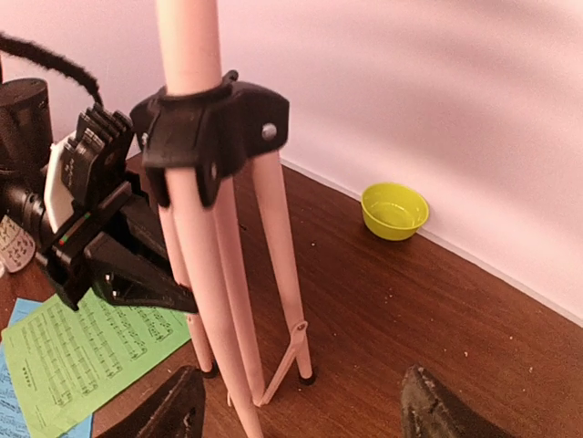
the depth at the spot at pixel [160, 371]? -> roughly 321 millimetres
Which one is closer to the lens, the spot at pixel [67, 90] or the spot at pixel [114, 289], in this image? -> the spot at pixel [114, 289]
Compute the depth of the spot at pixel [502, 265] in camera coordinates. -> roughly 443 millimetres
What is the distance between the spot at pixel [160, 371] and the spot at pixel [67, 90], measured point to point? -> roughly 589 millimetres
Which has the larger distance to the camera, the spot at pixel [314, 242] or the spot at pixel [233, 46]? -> the spot at pixel [233, 46]
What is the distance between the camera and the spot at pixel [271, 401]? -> roughly 305 millimetres
